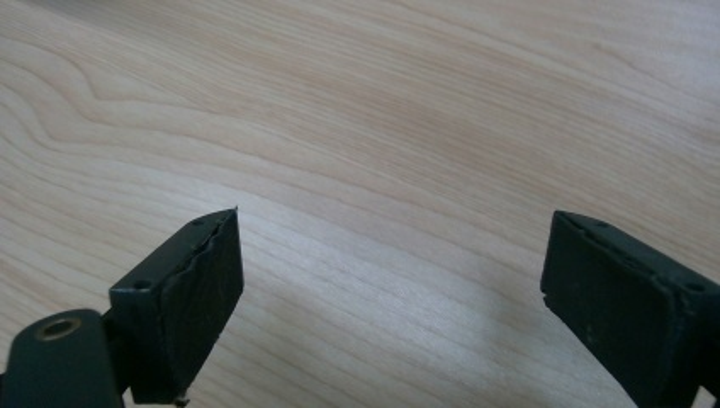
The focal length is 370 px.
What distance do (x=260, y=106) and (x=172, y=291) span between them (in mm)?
109

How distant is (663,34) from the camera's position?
0.517 feet

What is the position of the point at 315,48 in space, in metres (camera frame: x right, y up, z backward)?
(-0.020, 0.070, -0.167)

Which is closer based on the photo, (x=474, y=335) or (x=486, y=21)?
(x=474, y=335)

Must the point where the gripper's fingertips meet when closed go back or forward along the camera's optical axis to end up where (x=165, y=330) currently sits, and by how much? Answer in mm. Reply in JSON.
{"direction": "back", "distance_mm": 51}

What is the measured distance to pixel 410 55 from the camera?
0.530 ft

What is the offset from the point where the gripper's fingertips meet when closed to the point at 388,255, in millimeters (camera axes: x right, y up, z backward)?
(1, -11, -15)

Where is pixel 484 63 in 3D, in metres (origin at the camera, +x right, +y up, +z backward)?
(0.054, 0.060, -0.157)

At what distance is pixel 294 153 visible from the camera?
0.476ft

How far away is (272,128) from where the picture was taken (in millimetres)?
151

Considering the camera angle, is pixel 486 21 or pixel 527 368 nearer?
pixel 527 368

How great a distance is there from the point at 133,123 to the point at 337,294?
115mm

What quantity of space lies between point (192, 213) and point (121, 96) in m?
0.072

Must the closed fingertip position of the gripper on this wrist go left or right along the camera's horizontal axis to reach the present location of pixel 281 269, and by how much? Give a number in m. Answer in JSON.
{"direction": "left", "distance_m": 0.036}

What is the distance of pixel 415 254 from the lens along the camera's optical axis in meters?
0.127

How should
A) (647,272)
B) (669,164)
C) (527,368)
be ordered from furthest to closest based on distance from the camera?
(669,164), (527,368), (647,272)

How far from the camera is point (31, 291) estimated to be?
0.130 meters

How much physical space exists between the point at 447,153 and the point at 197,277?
101 millimetres

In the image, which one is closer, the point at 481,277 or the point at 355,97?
the point at 481,277

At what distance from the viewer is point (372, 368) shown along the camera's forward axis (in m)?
0.114

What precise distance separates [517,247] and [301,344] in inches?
3.11

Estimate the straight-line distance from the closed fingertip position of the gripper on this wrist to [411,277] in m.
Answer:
0.023

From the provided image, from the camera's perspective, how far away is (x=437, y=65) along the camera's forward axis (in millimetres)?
158

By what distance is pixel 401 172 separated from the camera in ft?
0.456

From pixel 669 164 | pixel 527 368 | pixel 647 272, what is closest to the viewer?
pixel 647 272

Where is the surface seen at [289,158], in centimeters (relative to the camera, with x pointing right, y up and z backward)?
(-2.7, 1.7, -14.4)

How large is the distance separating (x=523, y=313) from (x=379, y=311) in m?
0.046
